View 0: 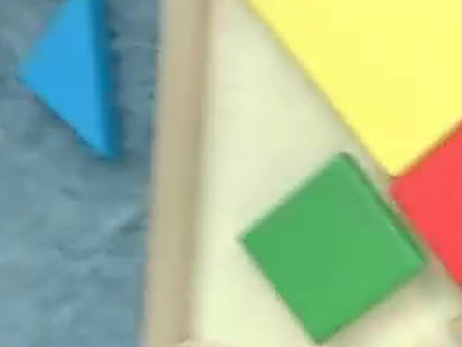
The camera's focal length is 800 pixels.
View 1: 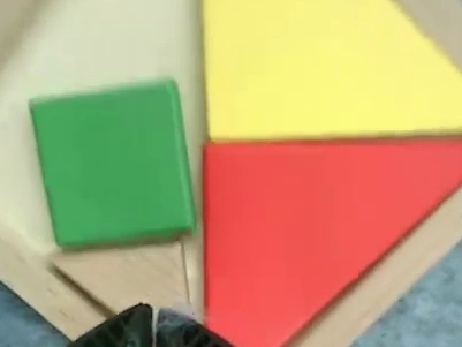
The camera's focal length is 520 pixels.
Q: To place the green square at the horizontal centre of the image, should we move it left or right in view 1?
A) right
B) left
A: A
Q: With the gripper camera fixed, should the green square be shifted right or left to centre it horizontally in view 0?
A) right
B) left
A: B
